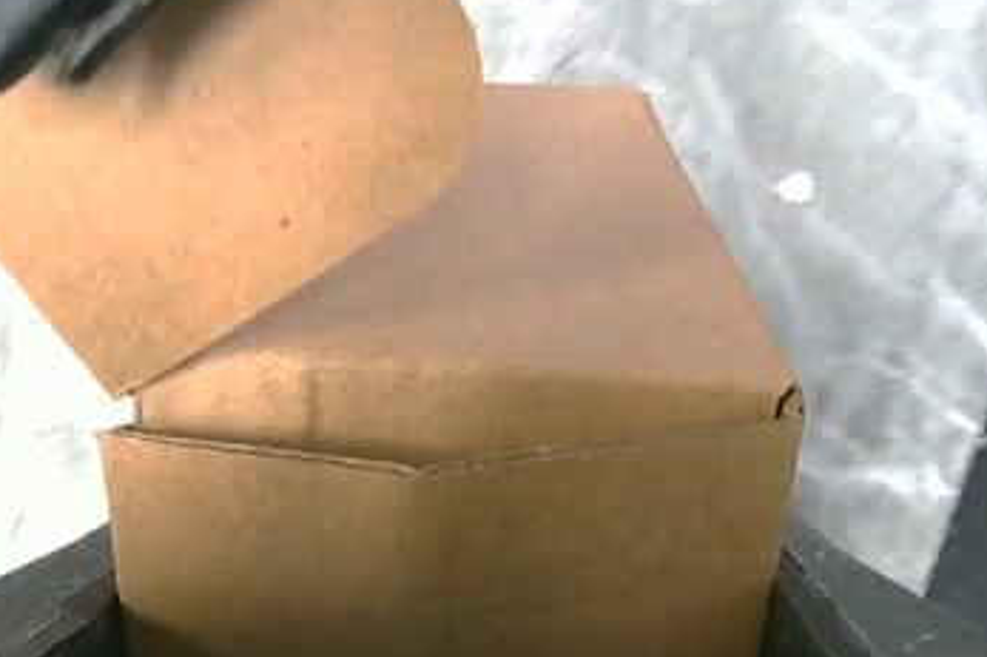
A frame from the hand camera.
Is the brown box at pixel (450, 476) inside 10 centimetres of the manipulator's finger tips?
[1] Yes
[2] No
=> 1
